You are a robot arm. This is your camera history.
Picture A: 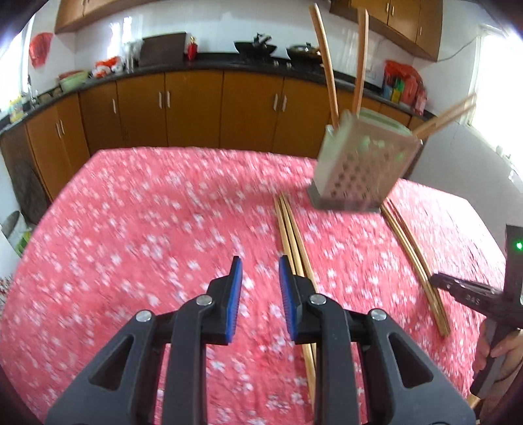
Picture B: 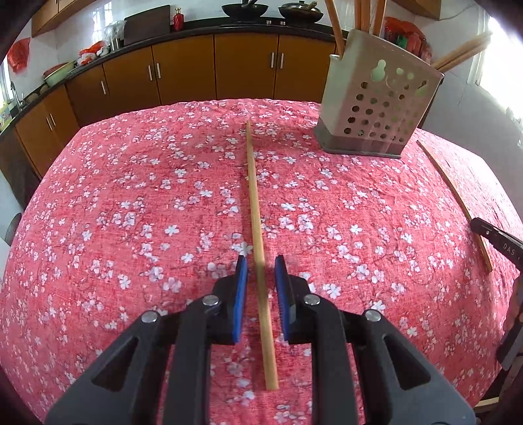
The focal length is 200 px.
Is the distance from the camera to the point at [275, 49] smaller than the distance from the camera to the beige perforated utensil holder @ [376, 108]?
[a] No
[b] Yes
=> a
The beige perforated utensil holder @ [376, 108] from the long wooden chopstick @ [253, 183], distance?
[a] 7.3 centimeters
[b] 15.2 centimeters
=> b
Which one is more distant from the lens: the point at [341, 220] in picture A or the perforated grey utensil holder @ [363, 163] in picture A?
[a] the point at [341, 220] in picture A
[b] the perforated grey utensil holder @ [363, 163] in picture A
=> a
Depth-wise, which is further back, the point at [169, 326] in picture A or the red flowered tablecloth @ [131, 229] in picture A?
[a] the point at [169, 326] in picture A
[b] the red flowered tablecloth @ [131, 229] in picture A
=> b
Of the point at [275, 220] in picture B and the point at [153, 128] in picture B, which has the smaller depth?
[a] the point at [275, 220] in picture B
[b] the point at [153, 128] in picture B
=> a
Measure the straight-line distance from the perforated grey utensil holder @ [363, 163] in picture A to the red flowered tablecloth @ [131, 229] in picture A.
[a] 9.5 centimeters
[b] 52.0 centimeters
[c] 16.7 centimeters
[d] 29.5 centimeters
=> d
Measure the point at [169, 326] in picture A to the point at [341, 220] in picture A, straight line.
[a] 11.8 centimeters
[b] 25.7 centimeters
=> b
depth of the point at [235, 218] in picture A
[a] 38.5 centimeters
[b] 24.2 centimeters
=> b
